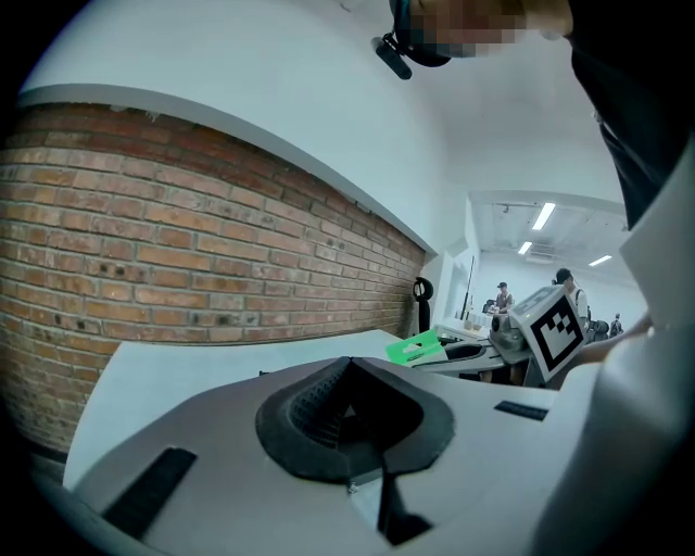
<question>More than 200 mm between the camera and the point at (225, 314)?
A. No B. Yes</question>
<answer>B.</answer>
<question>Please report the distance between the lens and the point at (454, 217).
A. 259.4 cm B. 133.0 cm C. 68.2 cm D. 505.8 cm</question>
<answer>B.</answer>
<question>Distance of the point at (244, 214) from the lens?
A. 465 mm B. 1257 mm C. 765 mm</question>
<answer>A.</answer>
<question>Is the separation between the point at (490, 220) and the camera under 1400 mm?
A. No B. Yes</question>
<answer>A.</answer>
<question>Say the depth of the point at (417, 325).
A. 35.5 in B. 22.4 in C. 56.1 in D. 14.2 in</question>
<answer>C.</answer>
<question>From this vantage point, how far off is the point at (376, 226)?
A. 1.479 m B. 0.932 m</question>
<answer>B.</answer>
